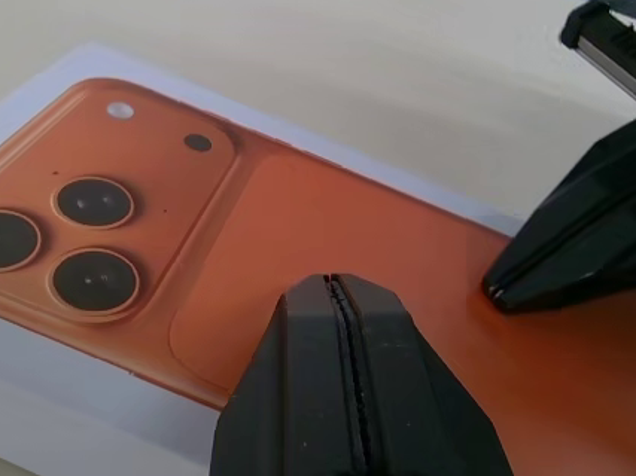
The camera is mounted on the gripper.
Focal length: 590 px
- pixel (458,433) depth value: 6.5 centimetres
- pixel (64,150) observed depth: 13.6 centimetres
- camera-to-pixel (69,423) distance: 9.5 centimetres
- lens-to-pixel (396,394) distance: 6.5 centimetres
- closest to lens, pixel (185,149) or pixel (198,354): pixel (198,354)
